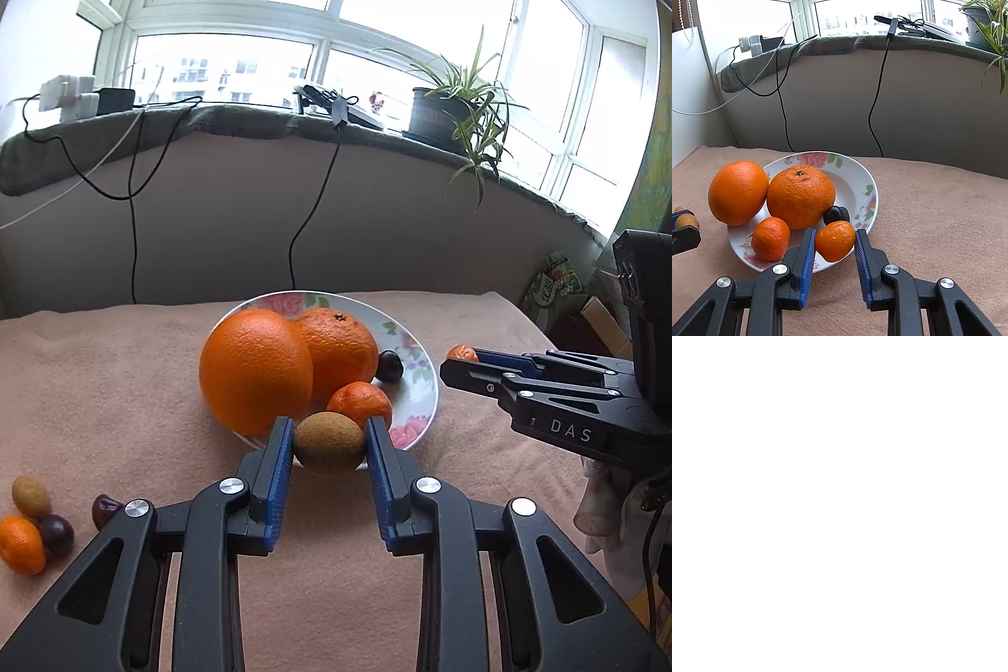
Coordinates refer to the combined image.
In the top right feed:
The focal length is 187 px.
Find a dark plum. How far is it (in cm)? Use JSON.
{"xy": [835, 214], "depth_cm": 17.6}
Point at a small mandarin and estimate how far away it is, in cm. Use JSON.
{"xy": [835, 245], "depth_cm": 10.9}
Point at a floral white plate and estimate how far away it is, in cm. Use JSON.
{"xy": [856, 180], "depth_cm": 22.3}
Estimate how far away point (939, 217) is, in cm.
19.2
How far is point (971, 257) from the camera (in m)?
0.148
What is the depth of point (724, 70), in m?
0.400
